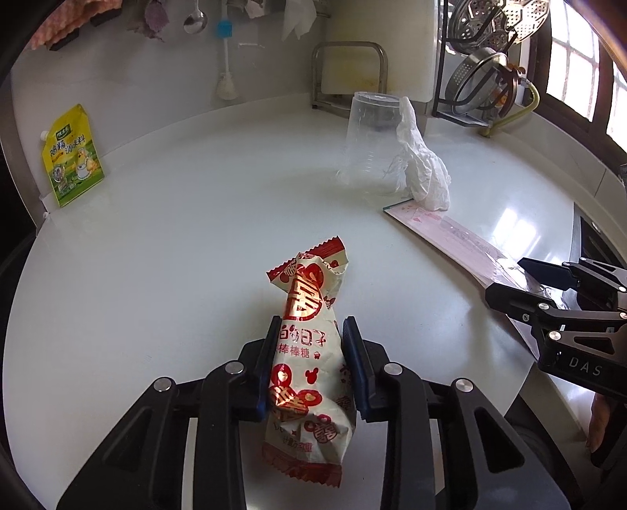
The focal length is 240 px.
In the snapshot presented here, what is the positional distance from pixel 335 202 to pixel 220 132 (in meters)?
0.333

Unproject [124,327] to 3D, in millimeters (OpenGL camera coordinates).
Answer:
(-133, -46, -126)

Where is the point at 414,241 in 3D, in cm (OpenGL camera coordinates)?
(8.2, 1.7, -18.3)

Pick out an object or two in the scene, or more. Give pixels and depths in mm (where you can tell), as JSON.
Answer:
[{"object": "clear plastic cup", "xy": [366, 141]}, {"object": "snack wrapper", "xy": [310, 353], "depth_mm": 87}, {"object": "white bench", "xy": [176, 243], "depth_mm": 181}]

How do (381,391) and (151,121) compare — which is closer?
(381,391)

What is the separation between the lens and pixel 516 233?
0.197 metres

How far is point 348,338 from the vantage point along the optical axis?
0.313 ft

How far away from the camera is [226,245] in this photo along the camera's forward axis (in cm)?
17.9

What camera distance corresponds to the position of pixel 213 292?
0.489ft

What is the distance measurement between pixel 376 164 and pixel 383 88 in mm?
234

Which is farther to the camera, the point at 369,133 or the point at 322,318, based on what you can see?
the point at 369,133

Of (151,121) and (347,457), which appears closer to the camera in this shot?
(347,457)

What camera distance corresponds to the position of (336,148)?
310 mm

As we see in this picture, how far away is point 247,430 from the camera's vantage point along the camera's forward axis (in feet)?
0.307

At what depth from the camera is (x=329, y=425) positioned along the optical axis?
0.224 feet

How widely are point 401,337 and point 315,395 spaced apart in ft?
0.238

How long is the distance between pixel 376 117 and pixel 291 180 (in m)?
0.112

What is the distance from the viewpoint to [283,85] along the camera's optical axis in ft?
1.400
